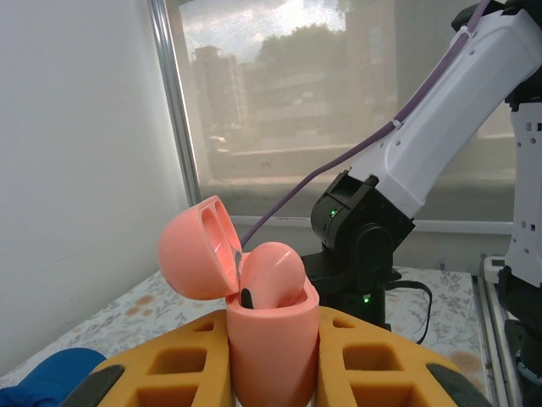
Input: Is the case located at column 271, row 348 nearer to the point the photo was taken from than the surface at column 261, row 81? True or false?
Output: true
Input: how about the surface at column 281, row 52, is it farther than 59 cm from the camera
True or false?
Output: true
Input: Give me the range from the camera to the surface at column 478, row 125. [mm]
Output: 275 mm
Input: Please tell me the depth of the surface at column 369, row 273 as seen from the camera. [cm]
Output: 27.9 cm
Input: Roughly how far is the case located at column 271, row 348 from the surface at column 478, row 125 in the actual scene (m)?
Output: 0.288 m
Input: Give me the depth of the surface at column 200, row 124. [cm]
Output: 94.3 cm
